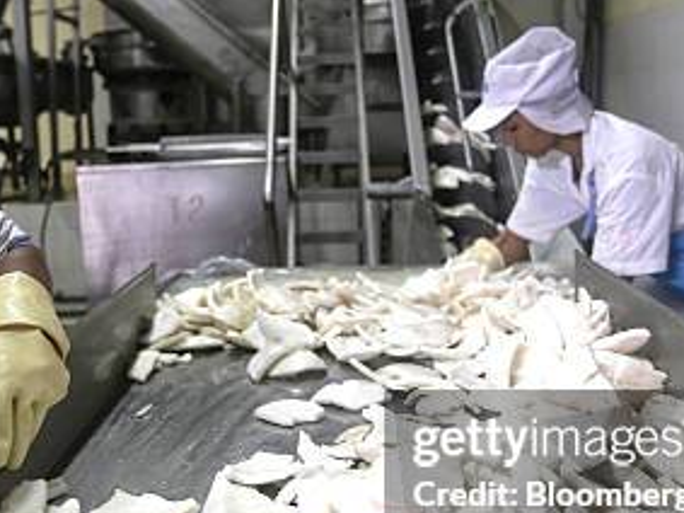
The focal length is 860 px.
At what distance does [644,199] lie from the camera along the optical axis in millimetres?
2387

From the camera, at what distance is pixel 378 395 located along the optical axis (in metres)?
1.52

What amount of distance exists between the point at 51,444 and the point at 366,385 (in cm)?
56

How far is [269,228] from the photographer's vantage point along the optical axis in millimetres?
3052

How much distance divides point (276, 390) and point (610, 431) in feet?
2.00

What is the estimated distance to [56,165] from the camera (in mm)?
4878

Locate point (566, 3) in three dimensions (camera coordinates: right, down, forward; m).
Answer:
(1.46, -1.65, 5.95)

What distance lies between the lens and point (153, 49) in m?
5.45

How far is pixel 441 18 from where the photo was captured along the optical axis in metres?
4.00

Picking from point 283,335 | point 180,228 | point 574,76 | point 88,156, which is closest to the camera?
point 283,335

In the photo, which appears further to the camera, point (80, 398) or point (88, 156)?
point (88, 156)

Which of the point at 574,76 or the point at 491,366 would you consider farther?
the point at 574,76

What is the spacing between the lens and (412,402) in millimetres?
1501

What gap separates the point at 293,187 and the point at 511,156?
0.82 meters

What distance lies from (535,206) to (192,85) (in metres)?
3.48

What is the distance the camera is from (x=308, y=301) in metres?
2.02

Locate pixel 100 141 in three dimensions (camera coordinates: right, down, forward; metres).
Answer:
(-2.11, -1.00, 7.39)

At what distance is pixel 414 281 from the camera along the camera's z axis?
2.19 meters

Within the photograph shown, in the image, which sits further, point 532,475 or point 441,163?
point 441,163

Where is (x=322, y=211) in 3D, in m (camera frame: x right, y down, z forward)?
(-0.09, -0.18, 3.63)

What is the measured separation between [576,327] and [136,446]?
0.84 m

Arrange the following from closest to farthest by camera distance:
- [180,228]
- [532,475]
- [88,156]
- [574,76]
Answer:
[532,475] < [574,76] < [180,228] < [88,156]

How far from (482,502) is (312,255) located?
264 cm
